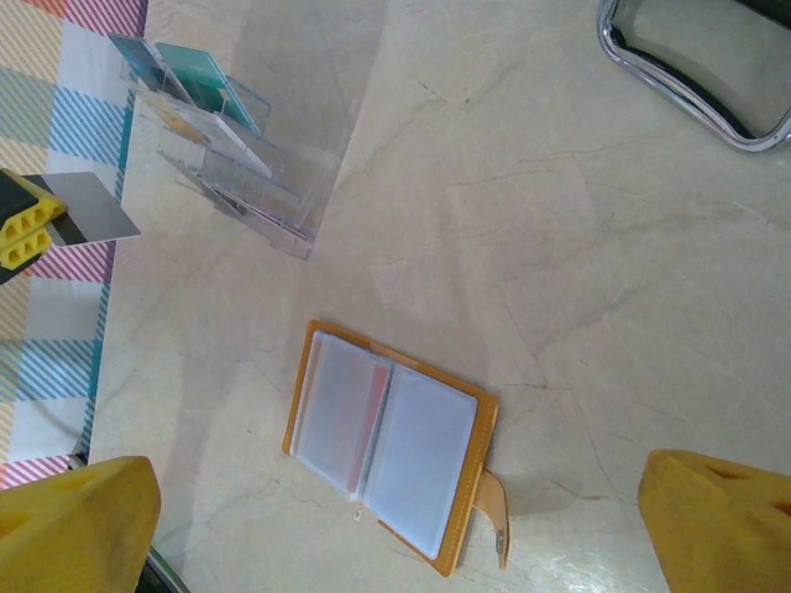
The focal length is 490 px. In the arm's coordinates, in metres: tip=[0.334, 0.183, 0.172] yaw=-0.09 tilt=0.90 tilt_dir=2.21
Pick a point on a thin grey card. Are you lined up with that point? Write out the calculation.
Thin grey card: at (93, 208)
Where the gripper would land if lowered straight down: (630, 419)
Error right in the picture ≈ -0.315 m
Error up in the picture ≈ 0.144 m
Picture right, in the arm's axes = (cos(yaw), sin(yaw)) = (cos(-0.09), sin(-0.09)) = (0.996, -0.090)
Picture up, in the arm's axes = (-sin(yaw), cos(yaw)) = (0.090, 0.996)
Move = error right × picture right + error up × picture up = -0.315 × (0.996, -0.090) + 0.144 × (0.090, 0.996) = (-0.301, 0.172) m
New position = tip + move = (0.334, 0.183) + (-0.301, 0.172) = (0.033, 0.355) m
Distance to move = √((-0.301)² + 0.172²) = 0.347 m
Lined up (within 0.02 m)? 0.347 ≥ 0.02, so no
